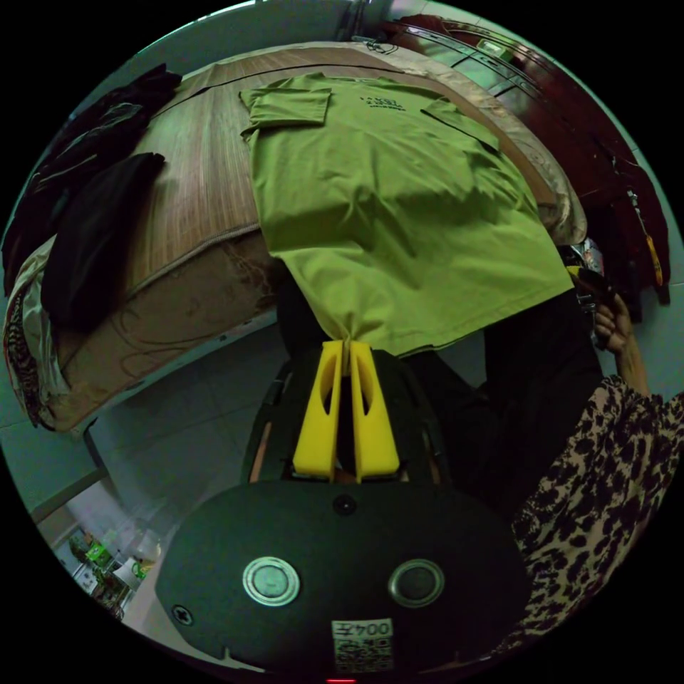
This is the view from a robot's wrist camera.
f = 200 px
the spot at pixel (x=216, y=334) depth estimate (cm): 37.1
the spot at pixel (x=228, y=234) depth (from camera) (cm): 23.1
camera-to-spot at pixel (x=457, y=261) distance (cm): 29.7
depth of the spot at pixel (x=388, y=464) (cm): 6.2
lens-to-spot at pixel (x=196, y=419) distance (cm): 79.5
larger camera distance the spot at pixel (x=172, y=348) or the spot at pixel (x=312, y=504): spot at pixel (x=172, y=348)
